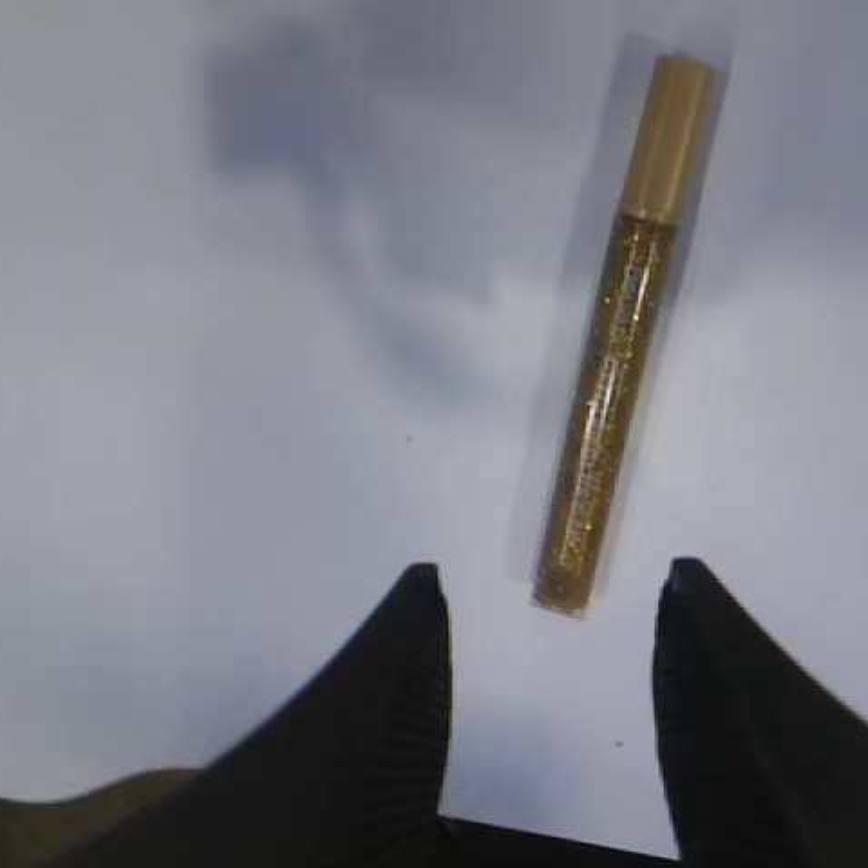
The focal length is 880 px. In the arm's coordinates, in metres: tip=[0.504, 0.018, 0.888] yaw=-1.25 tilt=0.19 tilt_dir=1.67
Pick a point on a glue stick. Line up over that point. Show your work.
Glue stick: at (612, 384)
Spot straight below the gripper: (606, 376)
Gap right in the picture ≈ 0.001 m
Gap up in the picture ≈ -0.001 m
Picture right, in the arm's axes = (cos(yaw), sin(yaw)) = (cos(-1.25), sin(-1.25)) = (0.315, -0.949)
Picture up, in the arm's axes = (-sin(yaw), cos(yaw)) = (0.949, 0.315)
Move = gap right · picture right + gap up · picture up = 0.001 · (0.315, -0.949) + (-0.001) · (0.949, 0.315) = (-0.001, -0.001) m
New position = tip + move = (0.504, 0.018) + (-0.001, -0.001) = (0.503, 0.017) m
Length of the move = √((-0.001)² + (-0.001)²) = 0.001 m
Lined up before moving (within 0.02 m)? 0.001 < 0.02, so yes
